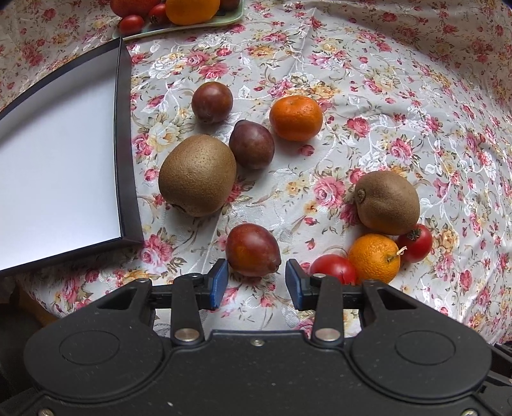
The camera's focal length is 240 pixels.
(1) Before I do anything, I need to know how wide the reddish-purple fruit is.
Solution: 0.035 m.
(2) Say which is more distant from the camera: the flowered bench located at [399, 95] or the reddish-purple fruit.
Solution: The flowered bench.
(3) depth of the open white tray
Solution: 0.179 m.
